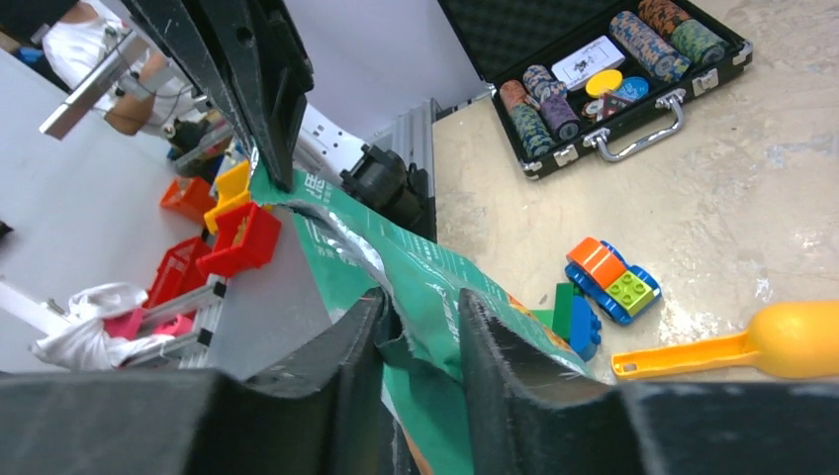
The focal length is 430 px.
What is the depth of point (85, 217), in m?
2.357
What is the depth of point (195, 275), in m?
2.592
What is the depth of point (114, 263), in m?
2.404
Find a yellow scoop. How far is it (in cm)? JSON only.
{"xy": [788, 343], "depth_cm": 33.6}
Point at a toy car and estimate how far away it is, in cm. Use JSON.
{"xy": [618, 284], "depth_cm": 43.4}
